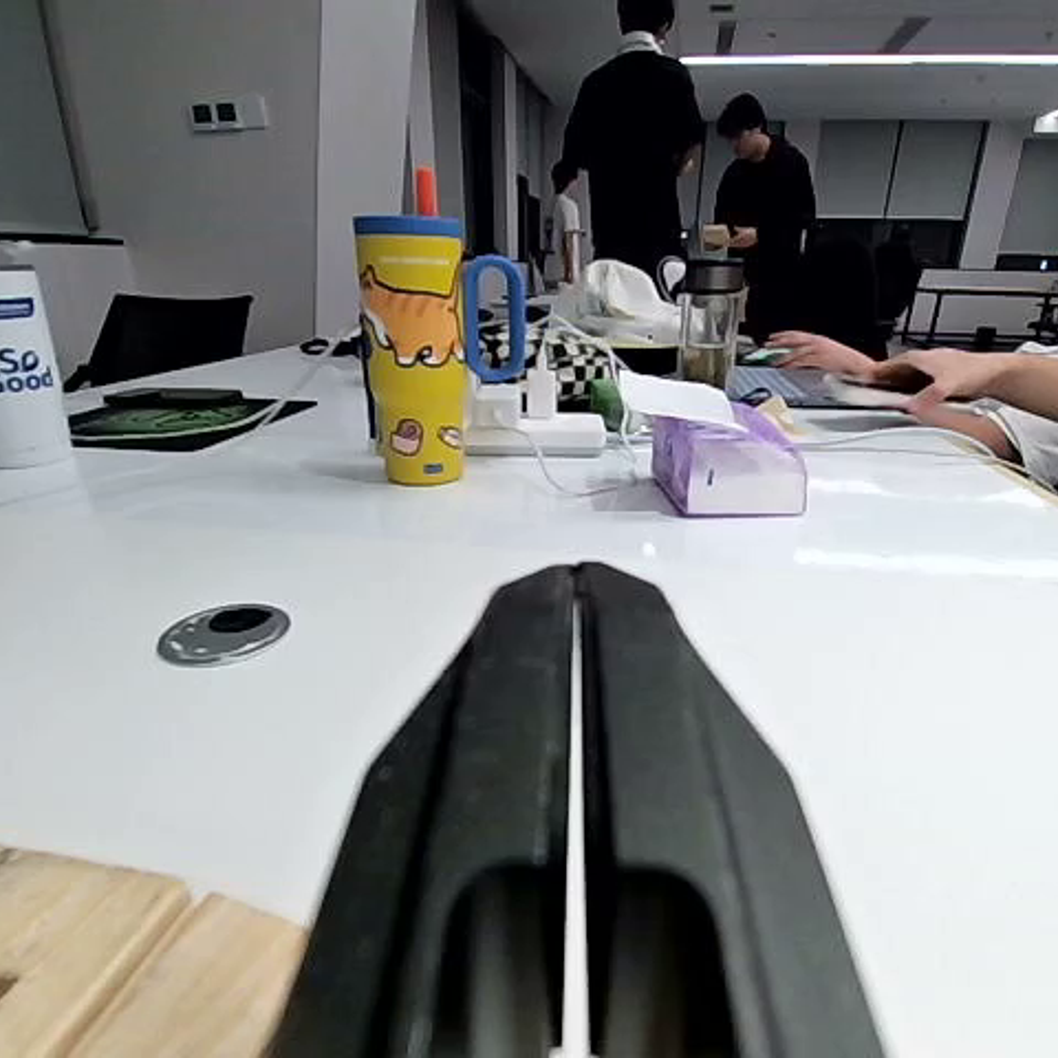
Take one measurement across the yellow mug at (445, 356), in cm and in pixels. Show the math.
Real size ≈ 20.5 cm
Edge pixels: (436, 218), (454, 480)
Size in pixels = sqrt((454 - 436)^2 + (480 - 218)^2) = 263 px
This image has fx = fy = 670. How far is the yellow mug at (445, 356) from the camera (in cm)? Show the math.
Depth = focal length * real size / size in pixels = 670 * 20.5 / 263 = 52.2 cm
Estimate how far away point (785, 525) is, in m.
0.493
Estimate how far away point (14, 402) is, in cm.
58.7
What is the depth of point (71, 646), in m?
0.318
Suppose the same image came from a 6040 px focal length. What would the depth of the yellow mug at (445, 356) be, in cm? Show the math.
Depth = focal length * real size / size in pixels = 6040 * 20.5 / 263 = 470.8 cm
